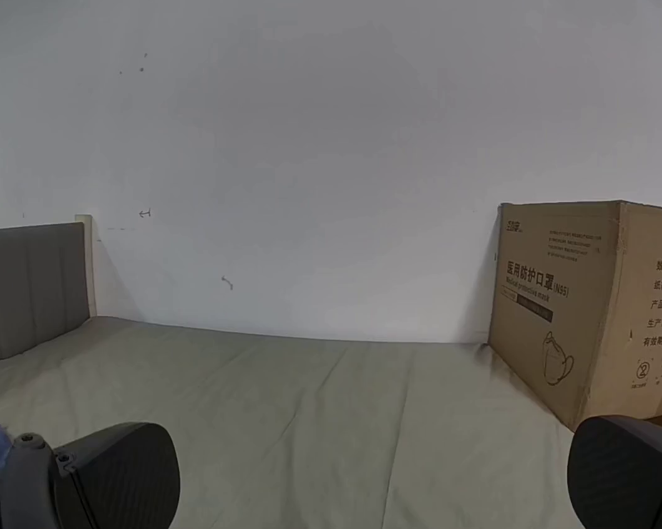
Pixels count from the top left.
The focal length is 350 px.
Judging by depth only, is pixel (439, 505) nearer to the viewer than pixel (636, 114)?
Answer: yes
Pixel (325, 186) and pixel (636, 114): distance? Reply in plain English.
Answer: The distance is about 130 cm.
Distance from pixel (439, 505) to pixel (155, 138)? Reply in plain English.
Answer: Close to 131 cm.
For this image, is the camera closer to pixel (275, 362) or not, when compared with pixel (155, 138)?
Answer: yes
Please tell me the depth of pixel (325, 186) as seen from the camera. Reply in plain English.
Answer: Somewhere near 111 cm.
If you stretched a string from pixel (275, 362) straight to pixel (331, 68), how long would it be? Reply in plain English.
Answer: Straight line: 93 cm.
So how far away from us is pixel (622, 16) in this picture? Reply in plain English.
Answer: About 91 cm from the camera.
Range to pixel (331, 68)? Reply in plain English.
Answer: Somewhere near 105 cm.
